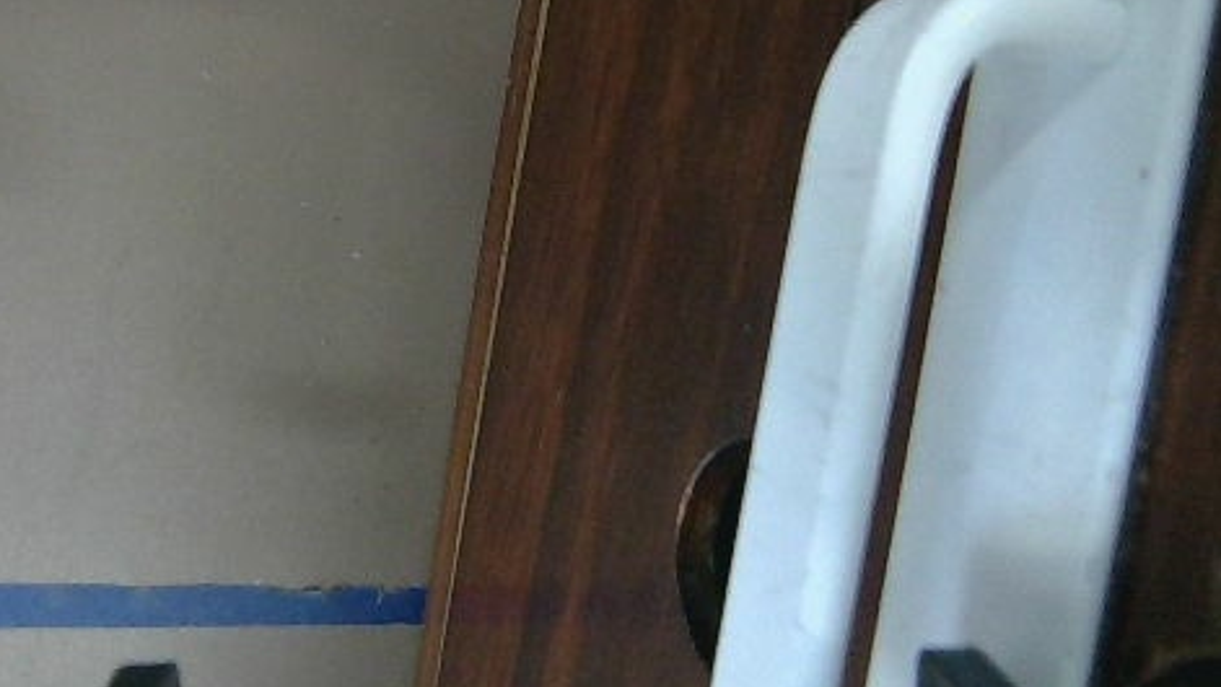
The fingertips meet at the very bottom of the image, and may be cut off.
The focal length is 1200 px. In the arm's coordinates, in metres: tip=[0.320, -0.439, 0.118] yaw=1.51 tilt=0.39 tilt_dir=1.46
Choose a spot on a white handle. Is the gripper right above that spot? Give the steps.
White handle: at (1082, 34)
Spot straight below the gripper: (541, 684)
Gap right in the picture ≈ 0.045 m
Gap up in the picture ≈ 0.084 m
Picture right, in the arm's axes = (cos(yaw), sin(yaw)) = (cos(1.51), sin(1.51)) = (0.061, 0.998)
Picture up, in the arm's axes = (-sin(yaw), cos(yaw)) = (-0.998, 0.061)
Move = gap right · picture right + gap up · picture up = 0.045 · (0.061, 0.998) + 0.084 · (-0.998, 0.061) = (-0.081, 0.050) m
Goal = tip + move = (0.320, -0.439) + (-0.081, 0.050) = (0.239, -0.389) m
Length of the move = √((-0.081)² + 0.050²) = 0.095 m
Lined up (within 0.02 m)? 0.095 ≥ 0.02, so no
